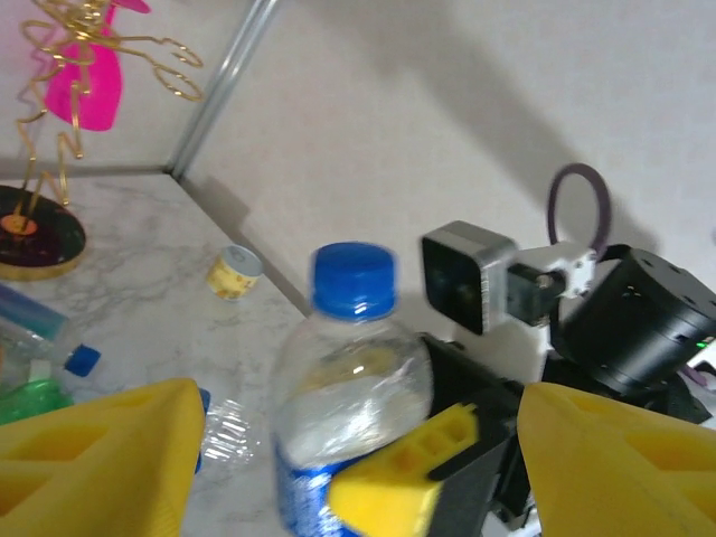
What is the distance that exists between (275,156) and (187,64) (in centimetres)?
21.4

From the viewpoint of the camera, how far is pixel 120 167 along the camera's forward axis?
0.81 m

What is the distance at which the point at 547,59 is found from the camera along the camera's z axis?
24.74 inches

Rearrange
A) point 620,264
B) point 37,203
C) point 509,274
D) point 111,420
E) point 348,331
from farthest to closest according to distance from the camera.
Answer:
point 37,203 > point 620,264 > point 509,274 > point 348,331 > point 111,420

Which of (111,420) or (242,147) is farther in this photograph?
(242,147)

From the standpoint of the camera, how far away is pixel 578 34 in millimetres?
605

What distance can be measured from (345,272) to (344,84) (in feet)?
2.28

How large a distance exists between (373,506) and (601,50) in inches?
26.55

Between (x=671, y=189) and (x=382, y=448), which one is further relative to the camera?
(x=671, y=189)

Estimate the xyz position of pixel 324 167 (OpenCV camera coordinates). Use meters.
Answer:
(-0.058, -0.184, 0.810)

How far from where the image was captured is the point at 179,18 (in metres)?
0.67

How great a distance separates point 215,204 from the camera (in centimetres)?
92.7

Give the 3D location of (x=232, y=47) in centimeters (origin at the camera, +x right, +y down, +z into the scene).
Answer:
(-22.8, -40.2, 79.7)

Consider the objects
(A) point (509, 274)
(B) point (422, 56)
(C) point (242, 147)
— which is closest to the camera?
(A) point (509, 274)

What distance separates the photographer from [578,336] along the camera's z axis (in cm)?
23.4

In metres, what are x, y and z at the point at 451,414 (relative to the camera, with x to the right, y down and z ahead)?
(0.039, 0.060, 0.177)

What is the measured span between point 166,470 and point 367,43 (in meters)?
0.77

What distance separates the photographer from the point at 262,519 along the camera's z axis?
19.36 inches

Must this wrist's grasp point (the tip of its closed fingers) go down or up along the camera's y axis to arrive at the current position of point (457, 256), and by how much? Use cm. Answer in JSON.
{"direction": "up", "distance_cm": 3.4}

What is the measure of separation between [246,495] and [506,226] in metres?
0.53

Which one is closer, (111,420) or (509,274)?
(111,420)

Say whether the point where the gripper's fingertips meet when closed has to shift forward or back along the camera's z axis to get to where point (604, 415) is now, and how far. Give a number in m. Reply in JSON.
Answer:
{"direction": "back", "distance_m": 0.021}

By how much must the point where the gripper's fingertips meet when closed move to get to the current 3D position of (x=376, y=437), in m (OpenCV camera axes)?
(0.006, 0.033, 0.064)

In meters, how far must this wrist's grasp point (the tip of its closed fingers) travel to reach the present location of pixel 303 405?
0.07

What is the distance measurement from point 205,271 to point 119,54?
1.145 feet

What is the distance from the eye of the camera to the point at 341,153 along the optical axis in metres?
0.79

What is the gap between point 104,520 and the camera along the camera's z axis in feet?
0.20
